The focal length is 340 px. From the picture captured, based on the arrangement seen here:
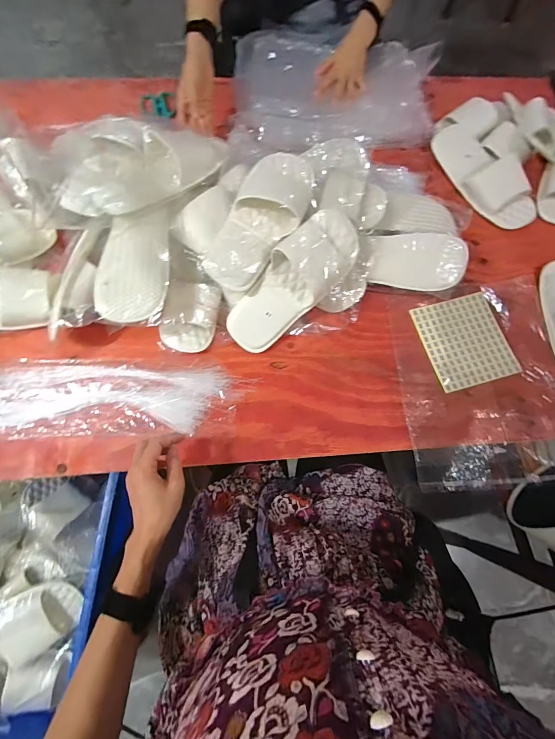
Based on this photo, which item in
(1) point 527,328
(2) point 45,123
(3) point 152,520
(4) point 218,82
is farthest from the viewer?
(4) point 218,82

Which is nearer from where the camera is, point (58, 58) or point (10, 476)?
point (10, 476)

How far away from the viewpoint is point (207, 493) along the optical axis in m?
0.553

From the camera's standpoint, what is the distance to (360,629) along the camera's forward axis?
27.6 centimetres

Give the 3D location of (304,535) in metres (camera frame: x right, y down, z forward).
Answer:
(0.036, 0.225, 0.462)

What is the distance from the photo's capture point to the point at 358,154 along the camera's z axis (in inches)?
23.24

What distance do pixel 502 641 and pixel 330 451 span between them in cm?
89.9

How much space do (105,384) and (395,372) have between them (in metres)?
0.503

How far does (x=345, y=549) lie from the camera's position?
17.72 inches

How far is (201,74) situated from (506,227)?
70.0cm

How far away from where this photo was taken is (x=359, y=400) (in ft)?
1.974

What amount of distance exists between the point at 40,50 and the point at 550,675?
315.9 cm

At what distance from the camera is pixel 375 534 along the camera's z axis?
0.529 m

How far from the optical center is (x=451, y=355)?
0.640 meters

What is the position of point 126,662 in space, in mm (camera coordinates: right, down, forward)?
(-154, 299, 348)

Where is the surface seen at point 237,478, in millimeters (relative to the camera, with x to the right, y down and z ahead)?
(-66, 181, 565)

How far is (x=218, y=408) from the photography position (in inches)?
22.84

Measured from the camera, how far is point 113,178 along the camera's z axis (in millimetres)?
552

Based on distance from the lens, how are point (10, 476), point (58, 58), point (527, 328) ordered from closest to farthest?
point (10, 476) → point (527, 328) → point (58, 58)

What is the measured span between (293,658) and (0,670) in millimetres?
673

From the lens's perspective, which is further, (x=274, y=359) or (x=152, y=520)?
(x=274, y=359)

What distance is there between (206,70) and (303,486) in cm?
81.9

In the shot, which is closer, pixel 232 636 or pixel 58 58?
pixel 232 636
